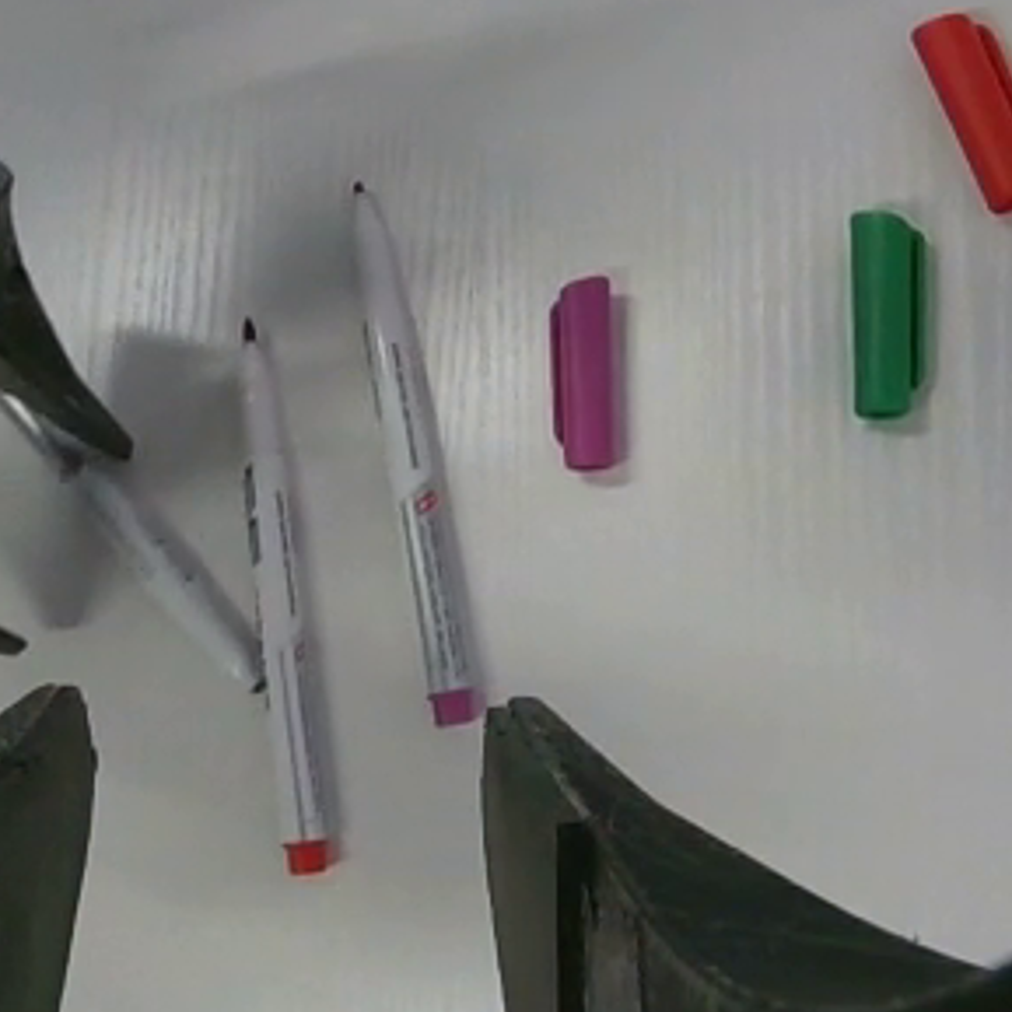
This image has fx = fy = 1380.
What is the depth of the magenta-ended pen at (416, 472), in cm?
33.0
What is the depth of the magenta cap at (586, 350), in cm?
30.2
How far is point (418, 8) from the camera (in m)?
0.334
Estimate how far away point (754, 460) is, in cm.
29.1
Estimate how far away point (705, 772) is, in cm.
28.9
